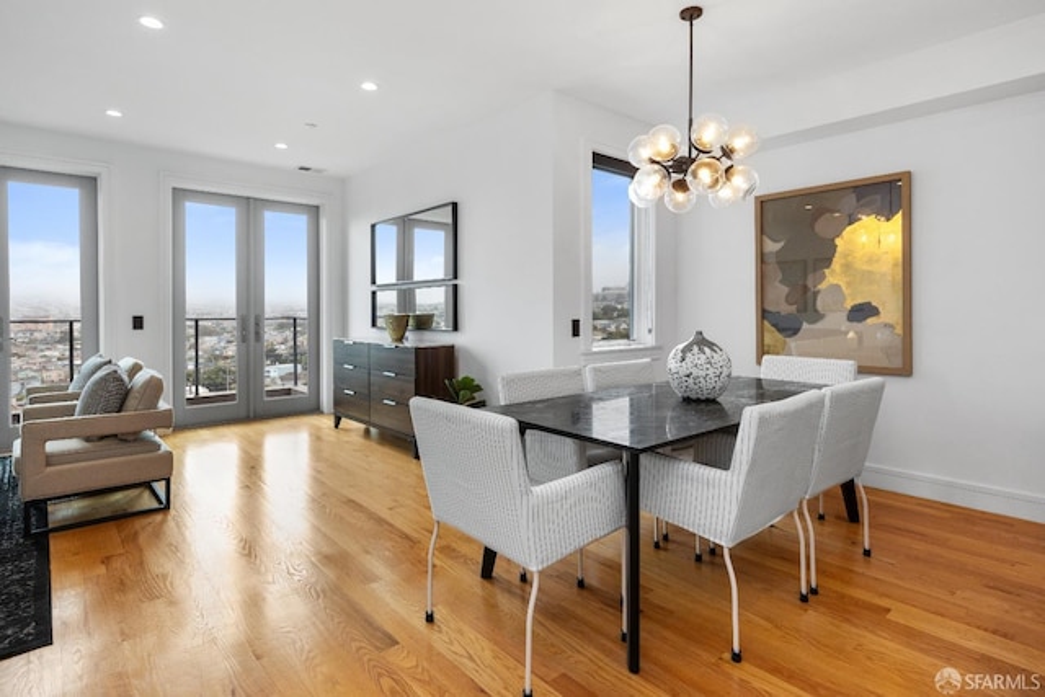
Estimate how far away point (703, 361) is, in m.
2.523
